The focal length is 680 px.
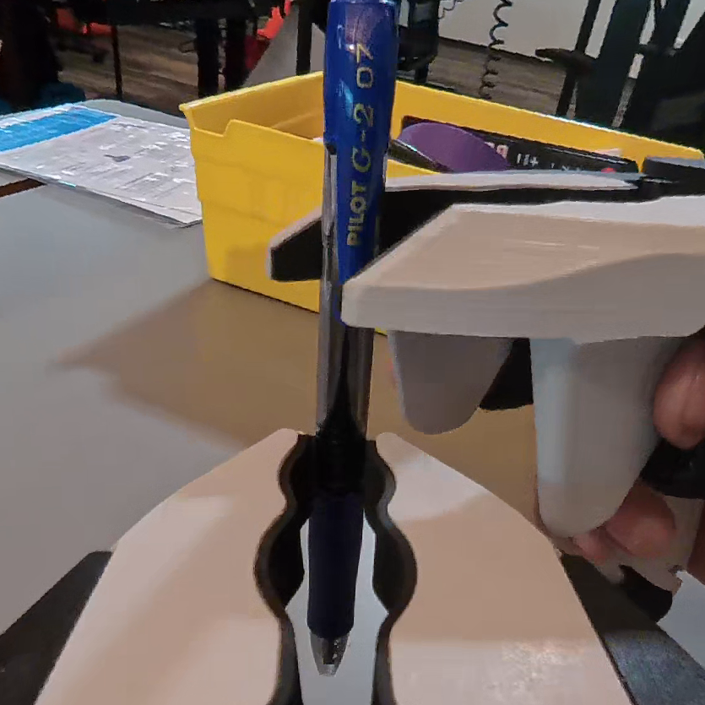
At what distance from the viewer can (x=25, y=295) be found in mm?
419

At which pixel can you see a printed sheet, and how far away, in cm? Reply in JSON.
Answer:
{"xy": [82, 153], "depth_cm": 66.0}

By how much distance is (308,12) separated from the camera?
51.13 inches

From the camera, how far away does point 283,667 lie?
71mm

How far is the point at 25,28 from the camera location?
248.8cm

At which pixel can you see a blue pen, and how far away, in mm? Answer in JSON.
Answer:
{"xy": [358, 96], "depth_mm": 106}

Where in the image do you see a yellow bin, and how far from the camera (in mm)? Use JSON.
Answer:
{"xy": [240, 166], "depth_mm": 413}

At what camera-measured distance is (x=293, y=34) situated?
3279 millimetres

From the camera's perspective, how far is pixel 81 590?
8.3cm

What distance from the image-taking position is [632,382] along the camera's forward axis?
12.0 cm

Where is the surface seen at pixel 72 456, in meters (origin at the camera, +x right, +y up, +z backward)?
(-0.124, -0.049, -0.297)

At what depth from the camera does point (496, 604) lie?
0.081 metres
